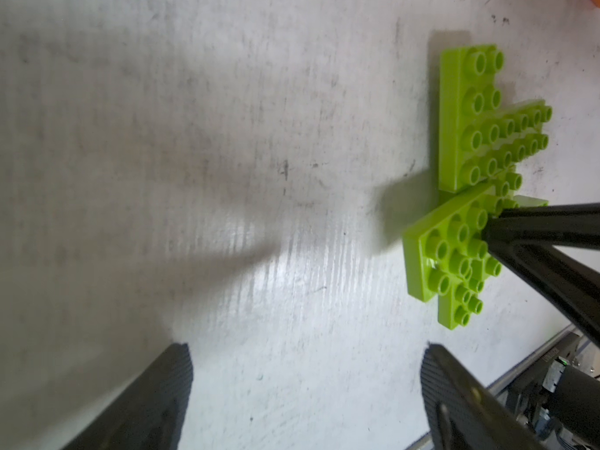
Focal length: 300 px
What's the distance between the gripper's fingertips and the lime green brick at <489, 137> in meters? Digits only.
0.126
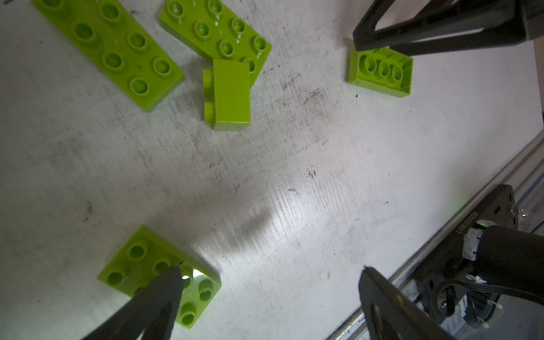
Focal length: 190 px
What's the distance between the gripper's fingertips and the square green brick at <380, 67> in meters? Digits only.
0.178
